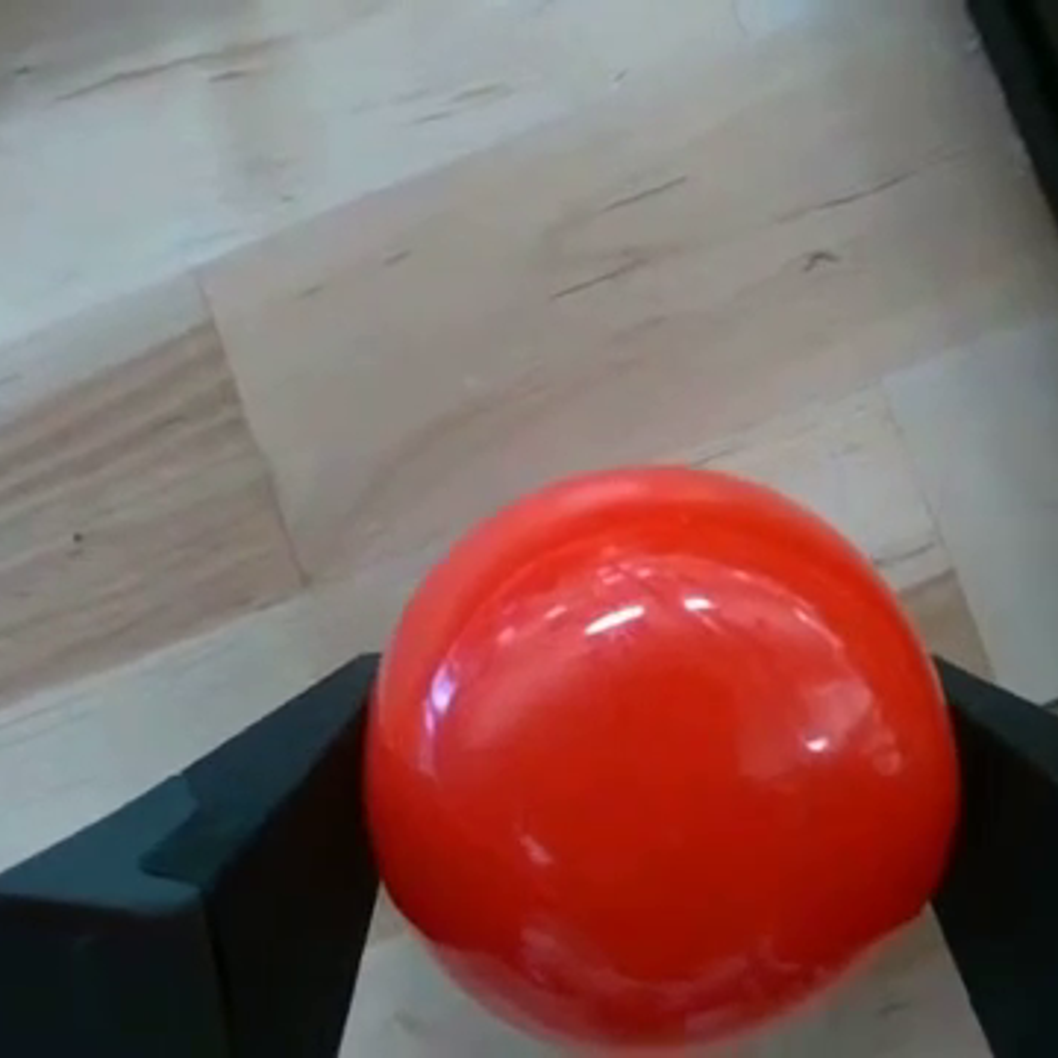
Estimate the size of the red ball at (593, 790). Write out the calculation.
Actual size ≈ 5.0 cm
Edges: (401, 906), (898, 608)
Apparent size = √((898 - 401)² + (906 - 608)²) = 579 px
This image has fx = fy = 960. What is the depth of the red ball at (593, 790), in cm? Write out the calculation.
Depth = focal length · actual size / apparent size = 960 · 5.0 / 579 = 8.3 cm
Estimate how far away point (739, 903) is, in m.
0.075
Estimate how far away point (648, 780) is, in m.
0.076
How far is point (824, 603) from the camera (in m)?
0.080
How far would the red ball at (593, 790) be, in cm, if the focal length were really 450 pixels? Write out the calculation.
Depth = focal length · actual size / apparent size = 450 · 5.0 / 579 = 3.9 cm
